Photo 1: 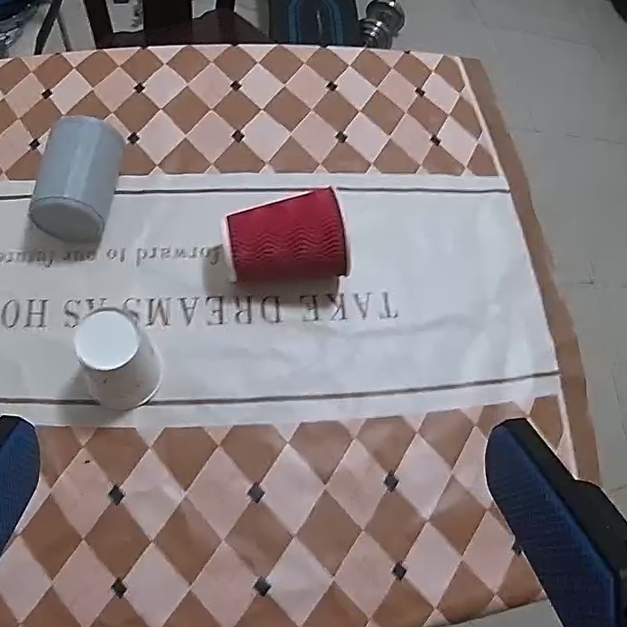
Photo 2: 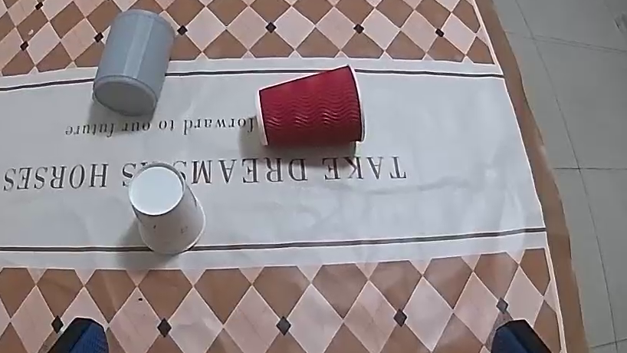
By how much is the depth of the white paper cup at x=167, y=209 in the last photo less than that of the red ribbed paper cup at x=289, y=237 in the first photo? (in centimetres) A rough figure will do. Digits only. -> 7
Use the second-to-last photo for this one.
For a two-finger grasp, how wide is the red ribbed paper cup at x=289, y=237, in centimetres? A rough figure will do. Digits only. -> 7
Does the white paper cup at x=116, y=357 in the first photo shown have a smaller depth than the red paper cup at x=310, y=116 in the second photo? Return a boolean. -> true
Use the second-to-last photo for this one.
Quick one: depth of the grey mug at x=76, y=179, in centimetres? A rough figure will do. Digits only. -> 49
